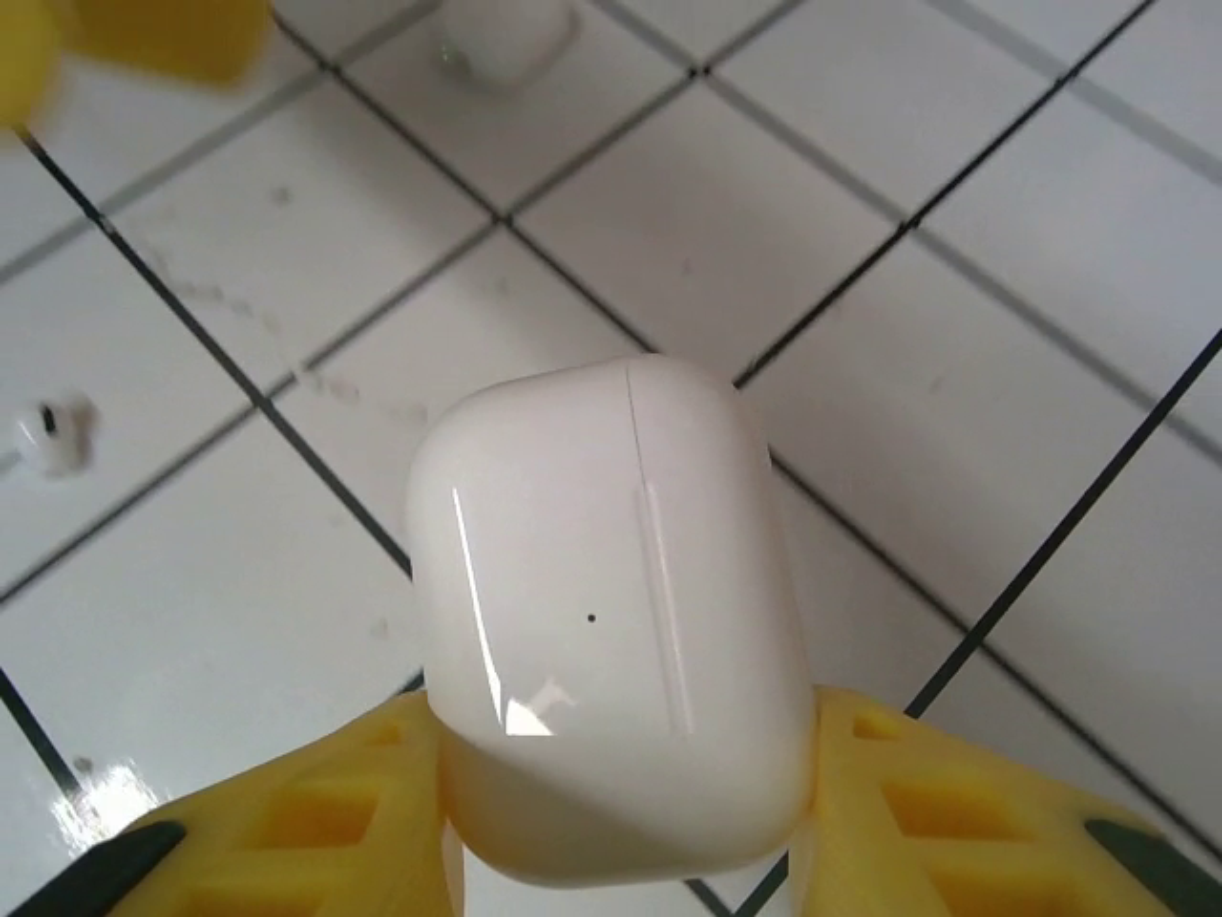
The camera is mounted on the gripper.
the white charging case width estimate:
4.1 centimeters.
